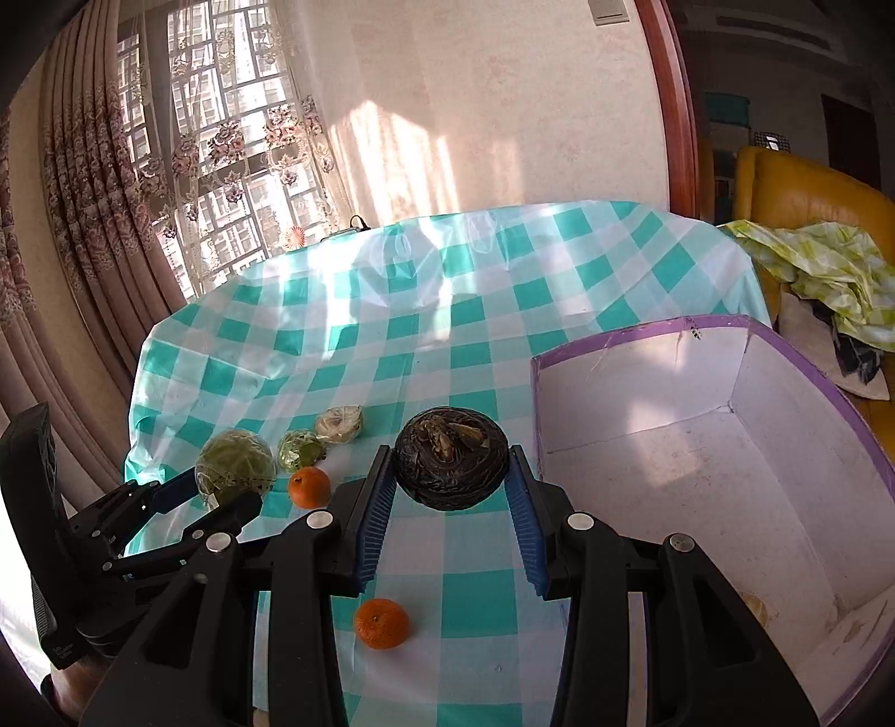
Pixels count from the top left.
- Given the dark brown wrinkled fruit at (452, 459) and the open purple box at (726, 464), return the one closer to the camera.
- The dark brown wrinkled fruit.
- How wide should I open the fingers to get around the dark brown wrinkled fruit at (452, 459)?
- Approximately 1.6 inches.
